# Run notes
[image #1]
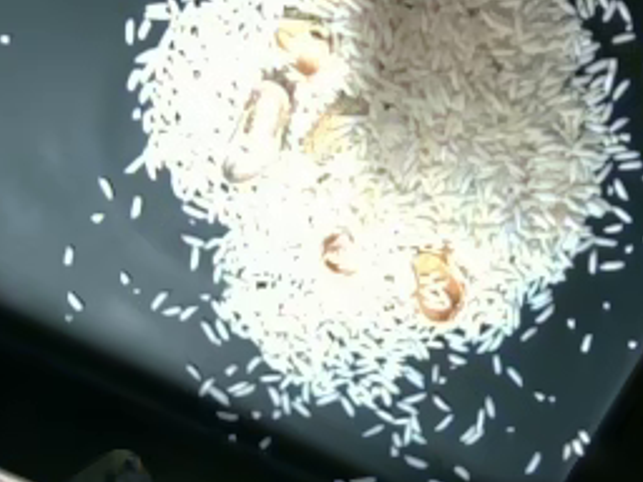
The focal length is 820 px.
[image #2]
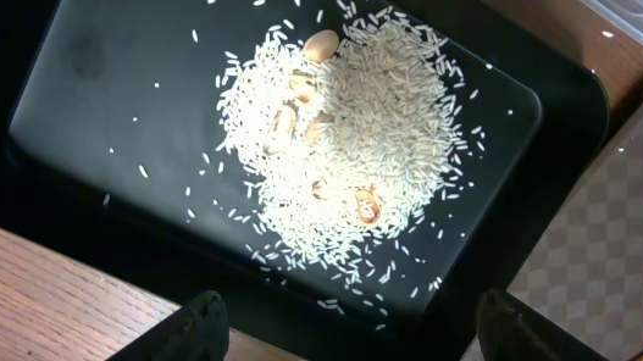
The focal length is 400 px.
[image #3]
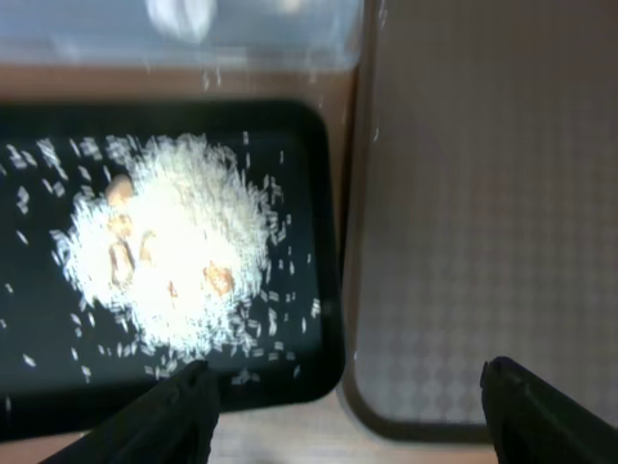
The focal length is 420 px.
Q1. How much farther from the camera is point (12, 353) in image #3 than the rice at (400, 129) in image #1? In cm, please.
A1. 5.8

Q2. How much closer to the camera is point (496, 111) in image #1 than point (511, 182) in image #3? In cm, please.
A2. 10.1

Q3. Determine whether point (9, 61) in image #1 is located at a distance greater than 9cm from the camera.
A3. Yes.

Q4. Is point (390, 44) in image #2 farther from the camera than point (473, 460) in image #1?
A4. No.

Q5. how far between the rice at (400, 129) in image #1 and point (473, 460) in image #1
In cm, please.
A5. 9.8

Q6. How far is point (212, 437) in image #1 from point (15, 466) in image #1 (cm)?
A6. 5.6

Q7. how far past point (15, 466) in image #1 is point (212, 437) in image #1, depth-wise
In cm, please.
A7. 4.0

